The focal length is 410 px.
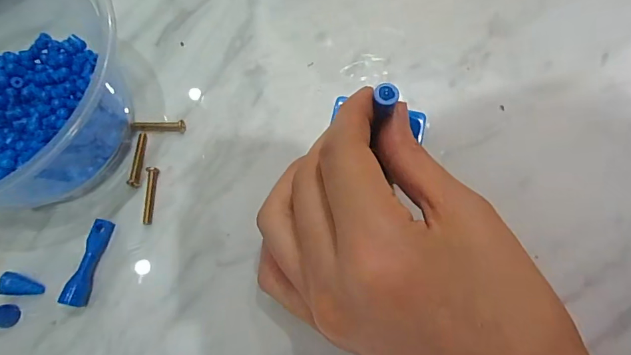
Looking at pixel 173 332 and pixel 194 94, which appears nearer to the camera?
pixel 173 332

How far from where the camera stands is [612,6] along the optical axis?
0.723ft

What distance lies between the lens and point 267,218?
0.520ft

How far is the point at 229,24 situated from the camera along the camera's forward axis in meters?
0.219

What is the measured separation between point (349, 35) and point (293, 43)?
0.031 m

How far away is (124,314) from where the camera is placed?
6.90 inches

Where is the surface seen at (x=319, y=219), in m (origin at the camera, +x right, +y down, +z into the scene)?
(0.001, 0.013, 0.132)

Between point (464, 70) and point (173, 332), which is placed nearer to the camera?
point (173, 332)

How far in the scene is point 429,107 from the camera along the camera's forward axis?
0.203 m

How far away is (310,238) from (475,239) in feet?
0.165

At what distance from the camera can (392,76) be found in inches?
8.27

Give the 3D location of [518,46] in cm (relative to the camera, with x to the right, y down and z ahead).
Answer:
(10.6, -6.8, 21.4)

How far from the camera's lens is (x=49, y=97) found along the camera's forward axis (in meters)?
0.189

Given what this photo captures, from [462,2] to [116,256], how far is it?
217 mm

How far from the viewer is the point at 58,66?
0.636 feet

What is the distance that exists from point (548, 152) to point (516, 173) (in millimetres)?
21

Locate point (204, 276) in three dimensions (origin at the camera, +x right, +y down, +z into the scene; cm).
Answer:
(-4.9, 4.4, 18.0)

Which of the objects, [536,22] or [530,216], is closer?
[530,216]

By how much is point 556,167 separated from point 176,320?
7.35 inches

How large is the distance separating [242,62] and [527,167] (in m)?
0.150

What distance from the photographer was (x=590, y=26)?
21.7cm
